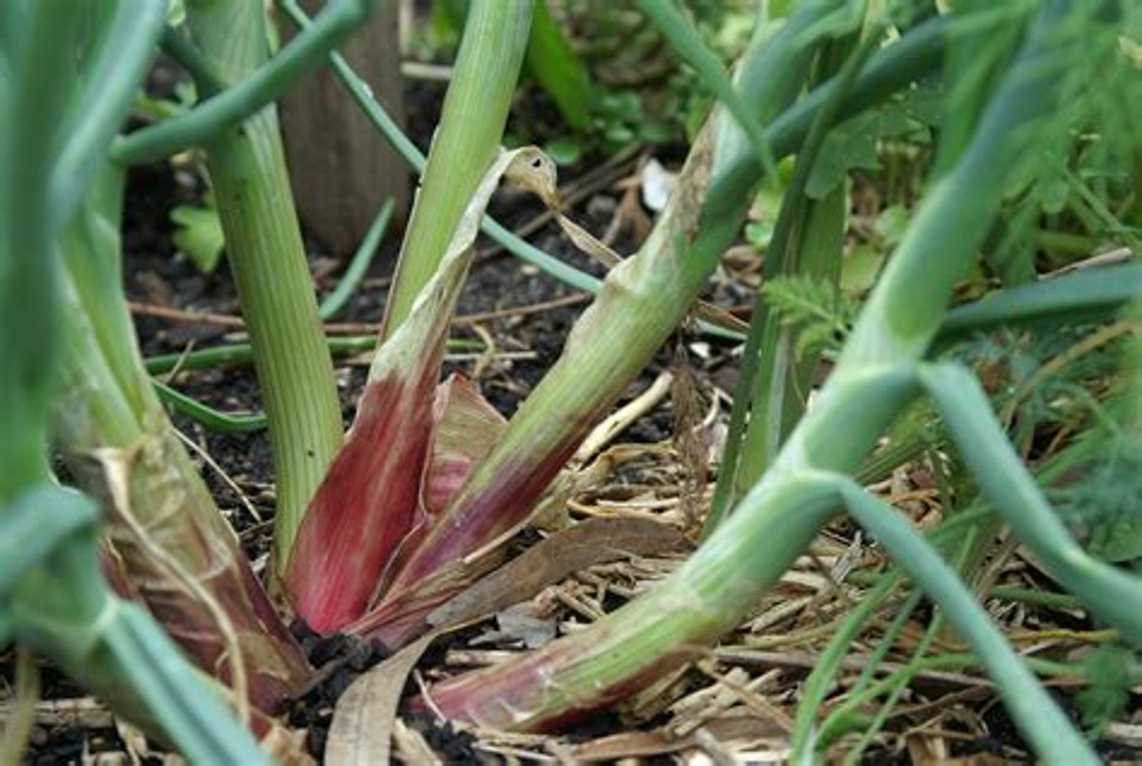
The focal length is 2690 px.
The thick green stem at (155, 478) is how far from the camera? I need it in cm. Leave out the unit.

52.6

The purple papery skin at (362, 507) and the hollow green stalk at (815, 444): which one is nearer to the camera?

hollow green stalk

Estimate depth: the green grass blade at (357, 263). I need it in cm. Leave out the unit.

80.0

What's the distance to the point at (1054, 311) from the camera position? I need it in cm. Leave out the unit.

50.6

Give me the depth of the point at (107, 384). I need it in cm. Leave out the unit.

51.6

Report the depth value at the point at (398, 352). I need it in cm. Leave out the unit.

58.3

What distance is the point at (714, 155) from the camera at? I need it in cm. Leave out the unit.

56.6

